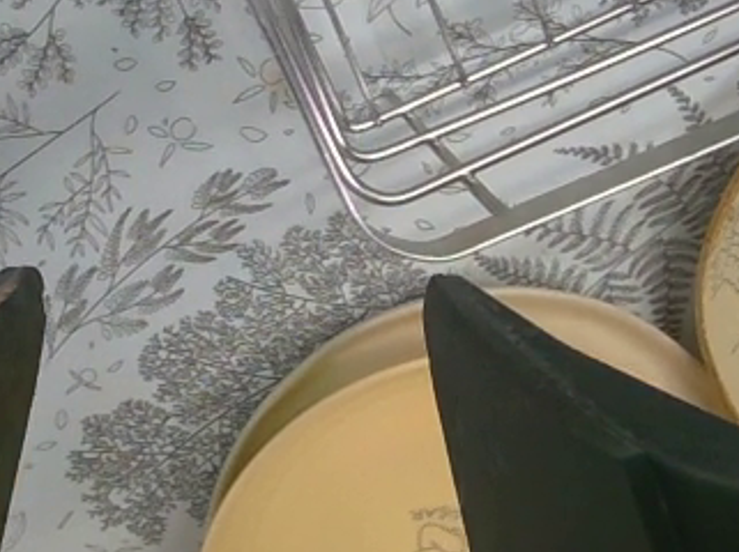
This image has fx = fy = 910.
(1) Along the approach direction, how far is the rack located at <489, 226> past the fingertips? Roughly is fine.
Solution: 11cm
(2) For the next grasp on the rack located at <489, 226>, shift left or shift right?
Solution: Right
